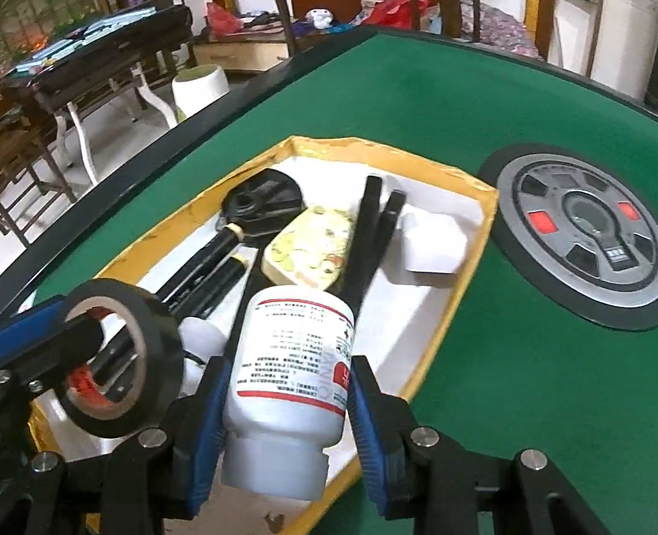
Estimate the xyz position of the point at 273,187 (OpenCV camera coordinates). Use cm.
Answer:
(-4.1, -6.0, 27.3)

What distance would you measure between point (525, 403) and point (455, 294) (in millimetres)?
82

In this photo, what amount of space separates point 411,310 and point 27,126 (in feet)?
6.754

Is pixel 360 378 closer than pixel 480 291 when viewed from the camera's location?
Yes

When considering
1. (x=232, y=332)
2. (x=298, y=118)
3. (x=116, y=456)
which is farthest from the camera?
(x=298, y=118)

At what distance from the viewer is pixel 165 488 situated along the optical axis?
0.063m

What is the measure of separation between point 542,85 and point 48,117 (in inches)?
89.76

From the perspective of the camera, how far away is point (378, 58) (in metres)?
0.531

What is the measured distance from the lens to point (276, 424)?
0.089m

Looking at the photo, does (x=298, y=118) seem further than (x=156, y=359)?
Yes

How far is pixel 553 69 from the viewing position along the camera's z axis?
1.665 feet

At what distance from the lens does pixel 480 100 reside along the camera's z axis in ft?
1.386

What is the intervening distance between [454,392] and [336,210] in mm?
143

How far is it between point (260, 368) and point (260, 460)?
0.084ft

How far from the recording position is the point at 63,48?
3.933 ft

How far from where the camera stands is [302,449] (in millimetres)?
92

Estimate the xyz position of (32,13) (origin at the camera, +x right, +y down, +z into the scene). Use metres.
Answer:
(-2.145, -1.937, 1.603)

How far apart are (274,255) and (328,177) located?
107 millimetres

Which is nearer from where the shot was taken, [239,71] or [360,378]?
[360,378]

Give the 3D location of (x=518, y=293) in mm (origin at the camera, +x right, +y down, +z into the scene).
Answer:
(133, 18, 235)

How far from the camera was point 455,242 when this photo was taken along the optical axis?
21.1 cm

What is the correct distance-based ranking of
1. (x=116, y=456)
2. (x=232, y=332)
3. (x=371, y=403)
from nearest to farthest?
(x=116, y=456)
(x=371, y=403)
(x=232, y=332)

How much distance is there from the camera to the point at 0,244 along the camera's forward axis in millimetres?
1430
